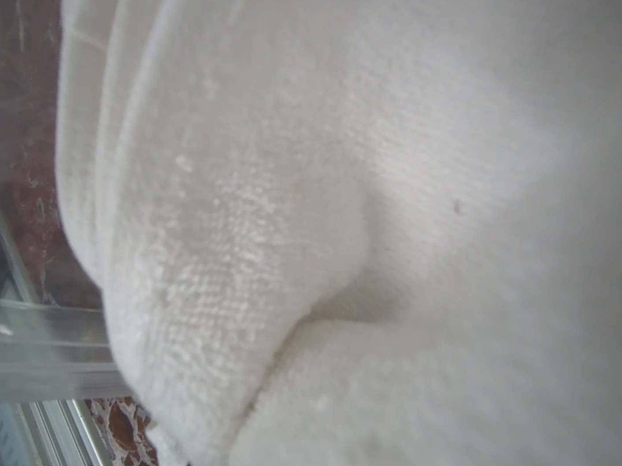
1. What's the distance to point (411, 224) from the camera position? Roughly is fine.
About 69 mm.
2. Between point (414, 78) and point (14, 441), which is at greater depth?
Point (14, 441).
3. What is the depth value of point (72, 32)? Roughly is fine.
About 65 mm.
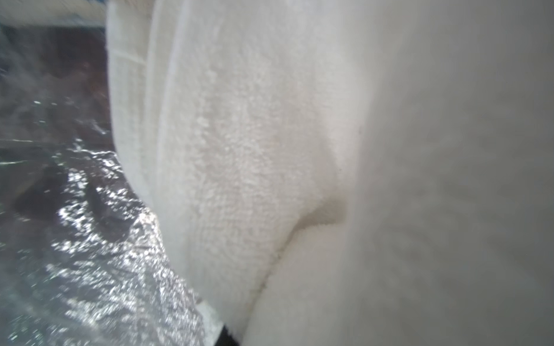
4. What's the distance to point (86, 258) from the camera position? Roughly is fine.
About 150 mm.
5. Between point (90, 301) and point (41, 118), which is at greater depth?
Point (90, 301).
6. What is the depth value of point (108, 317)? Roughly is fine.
About 158 mm.
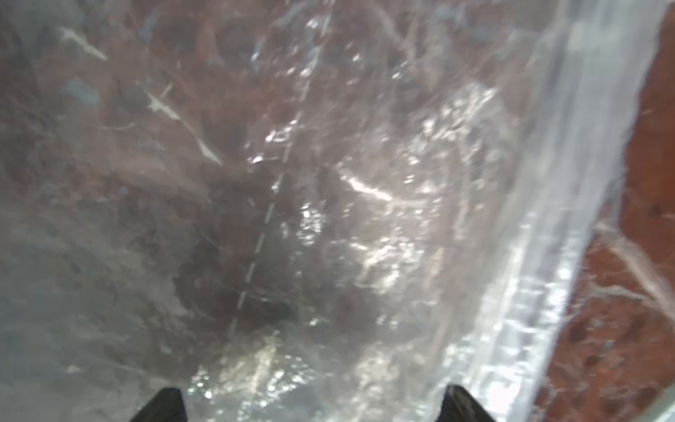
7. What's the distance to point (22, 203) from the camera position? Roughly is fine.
About 89 mm.
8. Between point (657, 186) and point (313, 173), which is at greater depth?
Point (657, 186).
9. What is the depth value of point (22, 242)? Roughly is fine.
About 91 mm.
